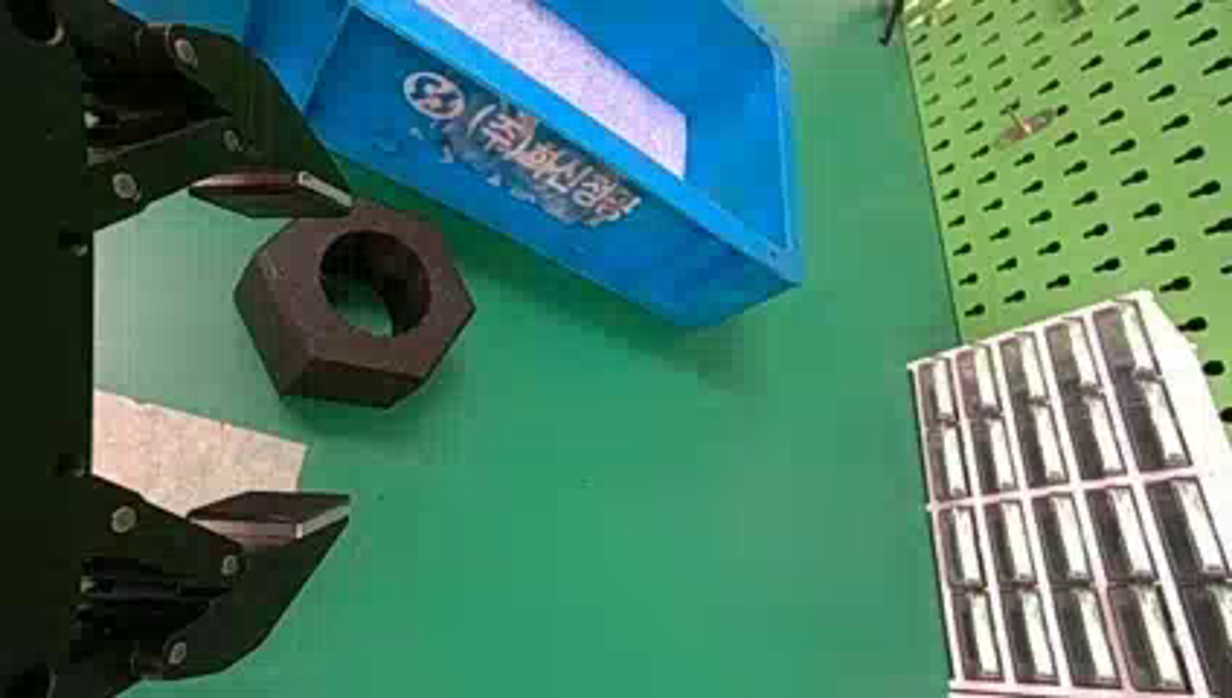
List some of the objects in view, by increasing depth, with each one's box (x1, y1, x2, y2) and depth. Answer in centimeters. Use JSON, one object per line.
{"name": "black hex nut", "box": [235, 201, 474, 407], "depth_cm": 25.0}
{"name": "white foam block", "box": [93, 393, 305, 515], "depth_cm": 25.3}
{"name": "blue plastic bin", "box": [244, 0, 802, 326], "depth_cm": 30.6}
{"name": "white foam block", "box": [418, 0, 689, 177], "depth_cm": 45.5}
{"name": "green pegboard", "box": [907, 0, 1232, 422], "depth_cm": 78.8}

